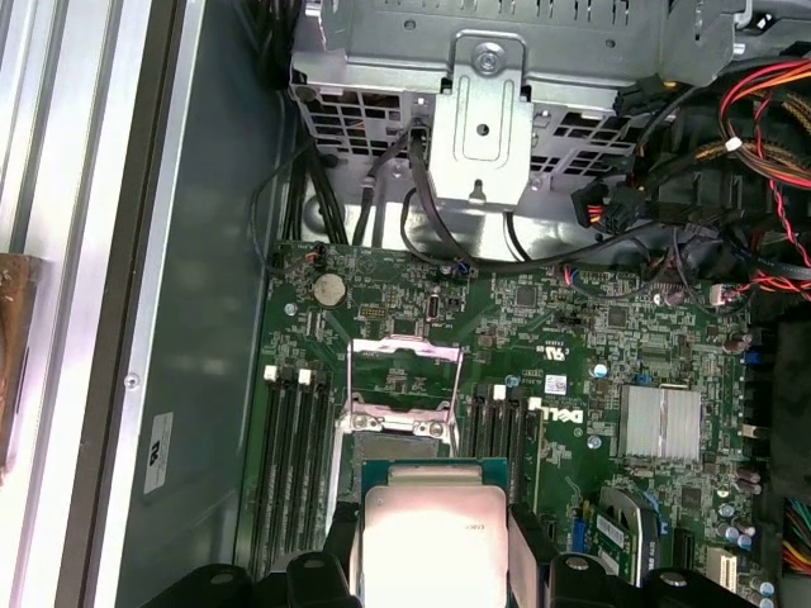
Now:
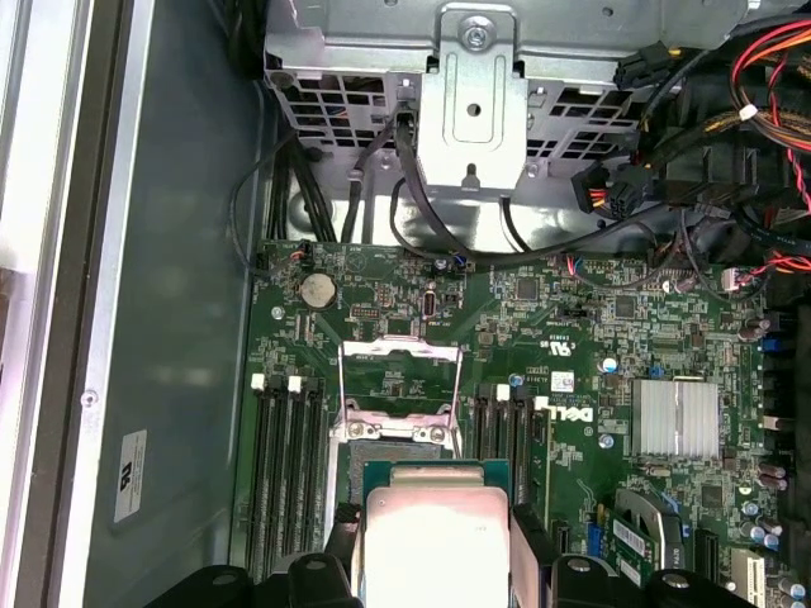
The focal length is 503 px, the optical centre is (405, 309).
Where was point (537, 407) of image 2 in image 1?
[531, 407]
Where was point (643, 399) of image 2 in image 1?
[630, 404]
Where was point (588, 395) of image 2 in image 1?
[579, 398]
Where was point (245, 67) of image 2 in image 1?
[270, 78]
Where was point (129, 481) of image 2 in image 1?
[157, 458]
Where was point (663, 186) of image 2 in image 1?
[656, 207]
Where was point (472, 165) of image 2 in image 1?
[478, 181]
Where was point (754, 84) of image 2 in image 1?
[742, 116]
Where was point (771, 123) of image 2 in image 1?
[754, 155]
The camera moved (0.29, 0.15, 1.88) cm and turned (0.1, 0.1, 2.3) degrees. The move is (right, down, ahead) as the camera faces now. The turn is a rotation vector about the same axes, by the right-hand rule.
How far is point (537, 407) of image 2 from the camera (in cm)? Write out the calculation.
In image 1: (531, 407)
Lens distortion: small
Without the rotation = (531, 407) rotated by (-0.1, -0.1, -2.3) degrees = (534, 403)
Parallax in y = 403 - 407 = -4 px, too small to triangulate
Estimated depth ~ 27.0 cm
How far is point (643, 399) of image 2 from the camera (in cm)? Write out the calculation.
In image 1: (630, 404)
Lens distortion: small
Without the rotation = (630, 404) rotated by (-0.1, -0.1, -2.3) degrees = (633, 396)
Parallax in x = 633 - 643 = -10 px
Pixels from centre = 633 - 405 = 228 px
Depth = (focal length * move right - pixels from centre * move ahead) / parallax = (503 * 0.29 - 228 * 1.88) / (-10) = (145.87 - 428.64) / (-10) = -282.77 / (-10) = 28.3 cm
